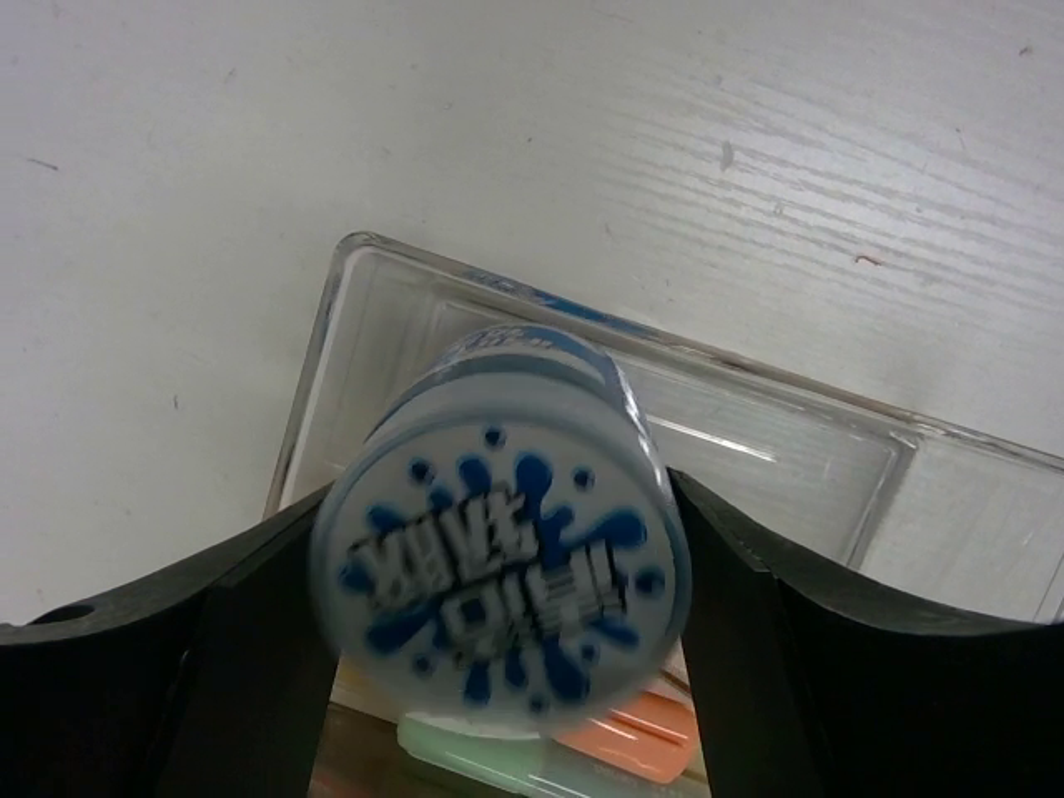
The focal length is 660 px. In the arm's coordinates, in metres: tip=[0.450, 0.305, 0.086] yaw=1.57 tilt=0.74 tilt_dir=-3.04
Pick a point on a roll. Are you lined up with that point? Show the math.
Roll: pixel (497, 572)
Spot straight below the gripper: (512, 488)
Gap right in the picture ~ 0.005 m (as if seen from straight overhead; perspective puts the point's pixel left of the landing spot)
Gap up in the picture ~ 0.001 m
Picture right, in the arm's axes = (cos(yaw), sin(yaw)) = (cos(1.57), sin(1.57)) = (0.001, 1.000)
Picture up, in the arm's axes = (-sin(yaw), cos(yaw)) = (-1.000, 0.001)
Move = gap right * picture right + gap up * picture up = 0.005 * (0.001, 1.000) + 0.001 * (-1.000, 0.001) = (-0.001, 0.005) m
Goal = tip + move = (0.450, 0.305) + (-0.001, 0.005) = (0.449, 0.310) m
Distance to move = sqrt((-0.001)**2 + 0.005**2) = 0.005 m
Lined up (within 0.02 m)? 0.005 < 0.02, so yes
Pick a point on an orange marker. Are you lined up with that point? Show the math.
Orange marker: pixel (615, 747)
Spot straight below the gripper: (512, 488)
Gap right in the picture ~ 0.025 m
Gap up in the picture ~ -0.091 m
Picture right, in the arm's axes = (cos(yaw), sin(yaw)) = (cos(1.57), sin(1.57)) = (0.001, 1.000)
Picture up, in the arm's axes = (-sin(yaw), cos(yaw)) = (-1.000, 0.001)
Move = gap right * picture right + gap up * picture up = 0.025 * (0.001, 1.000) + (-0.091) * (-1.000, 0.001) = (0.091, 0.025) m
Goal = tip + move = (0.450, 0.305) + (0.091, 0.025) = (0.541, 0.330) m
Distance to move = sqrt(0.091**2 + 0.025**2) = 0.094 m
Lined up (within 0.02 m)? 0.094 >= 0.02, so no
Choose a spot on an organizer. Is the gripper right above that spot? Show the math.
Organizer: pixel (750, 449)
Spot straight below the gripper: (512, 488)
Gap right in the picture ~ 0.064 m
Gap up in the picture ~ -0.002 m
Picture right, in the arm's axes = (cos(yaw), sin(yaw)) = (cos(1.57), sin(1.57)) = (0.001, 1.000)
Picture up, in the arm's axes = (-sin(yaw), cos(yaw)) = (-1.000, 0.001)
Move = gap right * picture right + gap up * picture up = 0.064 * (0.001, 1.000) + (-0.002) * (-1.000, 0.001) = (0.002, 0.064) m
Goal = tip + move = (0.450, 0.305) + (0.002, 0.064) = (0.452, 0.369) m
Distance to move = sqrt(0.002**2 + 0.064**2) = 0.064 m
Lined up (within 0.02 m)? 0.064 >= 0.02, so no
